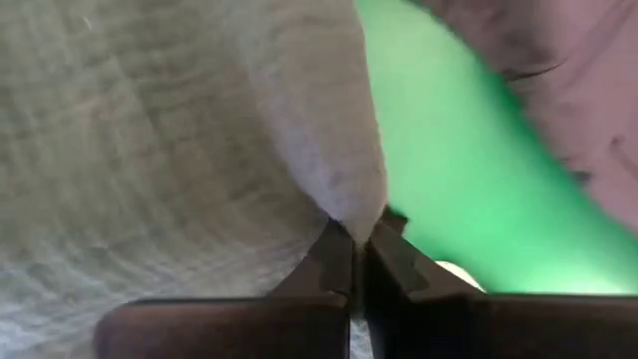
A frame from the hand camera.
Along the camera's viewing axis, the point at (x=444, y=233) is 235 mm out.
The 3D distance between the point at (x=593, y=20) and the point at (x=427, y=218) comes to 143 mm.
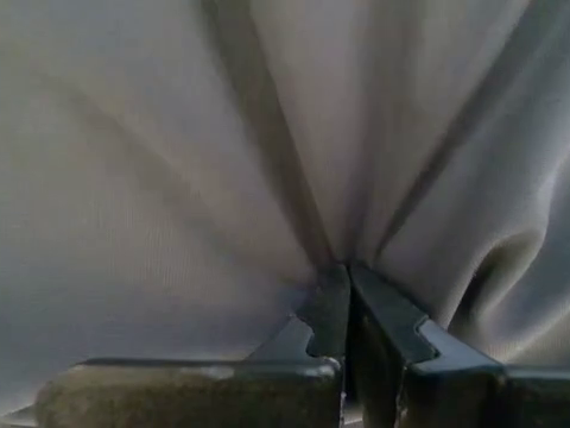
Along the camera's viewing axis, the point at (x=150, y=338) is 111 mm out.
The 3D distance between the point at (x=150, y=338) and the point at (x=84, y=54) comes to 76 mm.
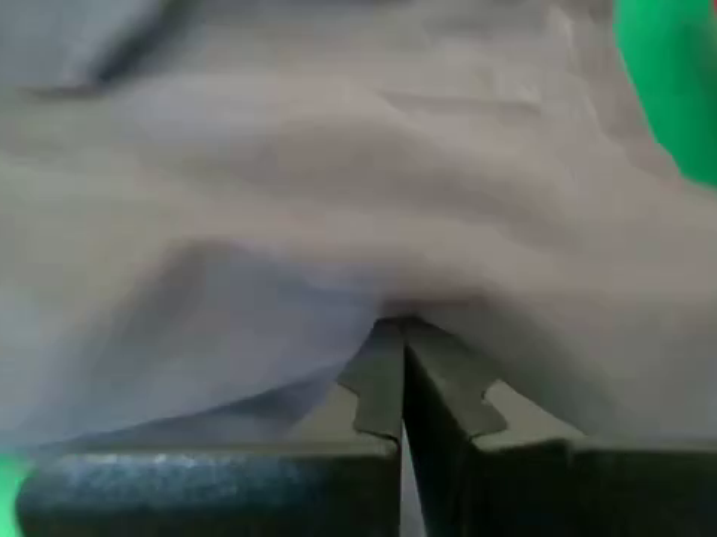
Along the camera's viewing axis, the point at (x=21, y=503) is 35 mm out.
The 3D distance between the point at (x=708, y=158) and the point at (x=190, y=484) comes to 258 mm.
